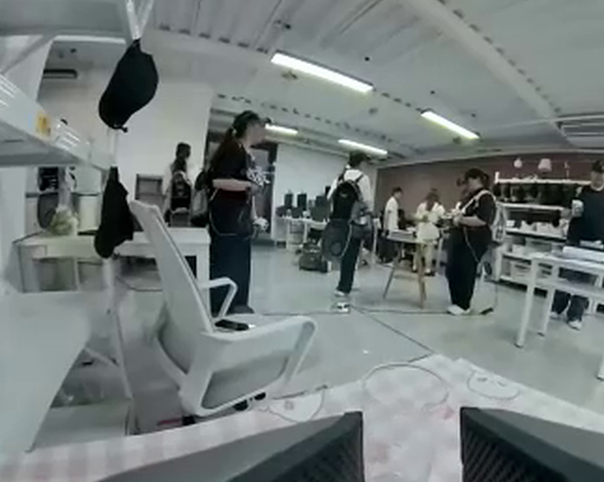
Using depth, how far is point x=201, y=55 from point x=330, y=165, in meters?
2.86
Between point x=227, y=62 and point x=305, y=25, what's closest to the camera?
point x=305, y=25
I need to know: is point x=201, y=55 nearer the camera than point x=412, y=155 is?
yes
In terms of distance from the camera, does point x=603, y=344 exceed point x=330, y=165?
no
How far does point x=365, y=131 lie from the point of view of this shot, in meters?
5.46
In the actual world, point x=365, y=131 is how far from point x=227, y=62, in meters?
2.88
